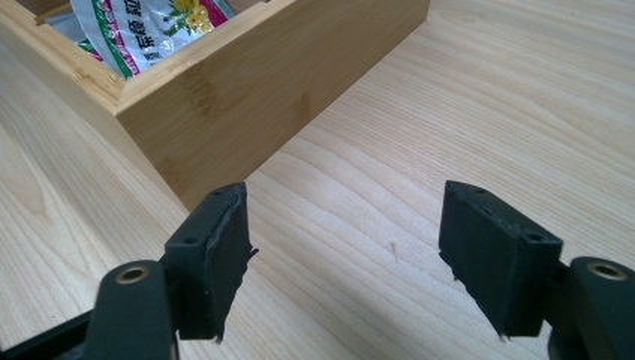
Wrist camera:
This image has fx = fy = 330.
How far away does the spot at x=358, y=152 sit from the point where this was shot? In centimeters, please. 18.4 centimeters.
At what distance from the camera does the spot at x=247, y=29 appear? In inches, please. 5.1 inches.
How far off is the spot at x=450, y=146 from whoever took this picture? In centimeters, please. 18.2 centimeters.
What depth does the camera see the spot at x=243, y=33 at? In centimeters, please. 12.8 centimeters.
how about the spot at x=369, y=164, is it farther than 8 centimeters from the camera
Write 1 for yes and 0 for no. 1
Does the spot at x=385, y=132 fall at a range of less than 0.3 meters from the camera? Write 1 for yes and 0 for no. 1
